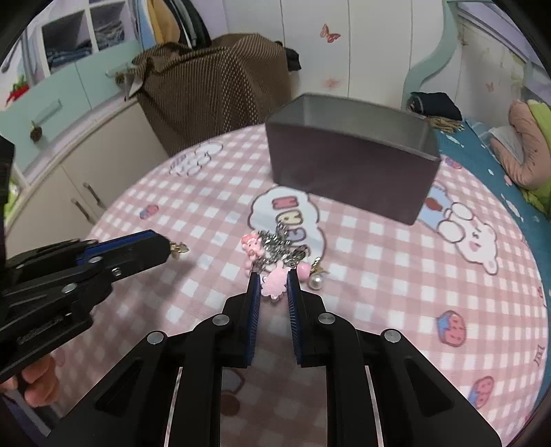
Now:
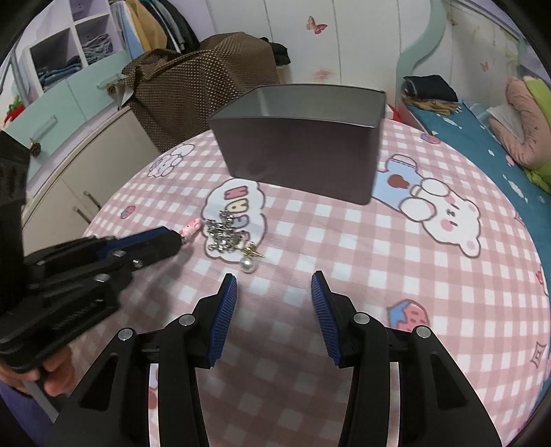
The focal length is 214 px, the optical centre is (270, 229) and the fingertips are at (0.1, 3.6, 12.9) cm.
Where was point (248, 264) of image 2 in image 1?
[318, 281]
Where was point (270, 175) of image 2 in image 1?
[319, 188]
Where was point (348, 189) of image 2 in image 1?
[399, 210]
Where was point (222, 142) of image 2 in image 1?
[274, 148]
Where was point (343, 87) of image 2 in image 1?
[382, 108]
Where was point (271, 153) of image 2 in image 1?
[323, 166]
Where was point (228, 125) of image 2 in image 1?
[283, 133]
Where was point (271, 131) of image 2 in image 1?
[327, 145]
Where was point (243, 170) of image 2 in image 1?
[289, 179]
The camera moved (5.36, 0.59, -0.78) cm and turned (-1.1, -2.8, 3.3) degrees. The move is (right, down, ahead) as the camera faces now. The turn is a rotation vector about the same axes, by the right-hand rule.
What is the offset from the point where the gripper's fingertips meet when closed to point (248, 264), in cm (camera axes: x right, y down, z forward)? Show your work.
In image 1: (318, 281)
Lens distortion: small
Corrected for the turn = (318, 281) rotated by (1.1, 2.8, -3.3) degrees = (332, 274)
Disparity in x = 332 - 248 = 84 px
Pixels from centre = 332 - 270 = 62 px
Depth = (focal length * move right - pixels from centre * move ahead) / disparity = (214 * 5.36 - 62 * (-0.78)) / 84 = (1147.04 - (-48.36)) / 84 = 1195.4 / 84 = 14.2 cm
Right of the camera = (x - centre x) * depth / focal length = (248 - 270) * 14.2 / 214 = -1.5 cm
Down from the camera = (y - centre y) * depth / focal length = (264 - 229) * 14.2 / 214 = 2.3 cm
From the fingertips = (right, down, depth) - fingertips = (-1.5, 2.3, 14.2) - (0.1, 3.6, 12.9) = (-1.6, -1.3, 1.3) cm
Between the fingers? no
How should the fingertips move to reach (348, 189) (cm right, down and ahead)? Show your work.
In image 1: (399, 210)
Lens distortion: too large to triangulate
Estimated depth ~ 15.5 cm
Right of the camera ~ 6.0 cm
Down from the camera ~ -3.1 cm
From the fingertips = (right, down, depth) - fingertips = (6.0, -3.1, 15.5) - (0.1, 3.6, 12.9) = (5.9, -6.7, 2.6) cm
Between the fingers? no
